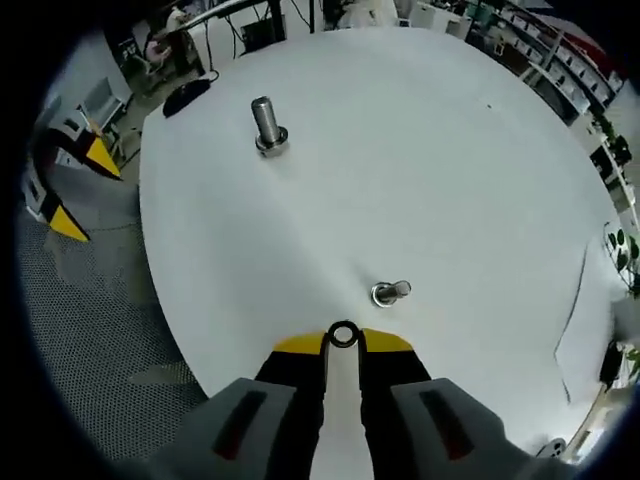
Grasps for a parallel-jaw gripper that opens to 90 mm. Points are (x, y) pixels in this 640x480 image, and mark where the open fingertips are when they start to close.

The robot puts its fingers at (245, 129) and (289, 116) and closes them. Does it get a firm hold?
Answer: Yes

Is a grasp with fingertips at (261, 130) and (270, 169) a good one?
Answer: No

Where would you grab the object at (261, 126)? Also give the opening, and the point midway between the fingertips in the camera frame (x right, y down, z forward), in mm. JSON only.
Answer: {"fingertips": [[252, 132], [284, 119]], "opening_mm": 34, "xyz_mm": [-66, -112, 180]}

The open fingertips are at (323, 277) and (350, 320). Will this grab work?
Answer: No

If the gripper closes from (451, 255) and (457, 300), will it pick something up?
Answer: No

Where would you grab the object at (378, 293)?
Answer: [[365, 310], [414, 275]]

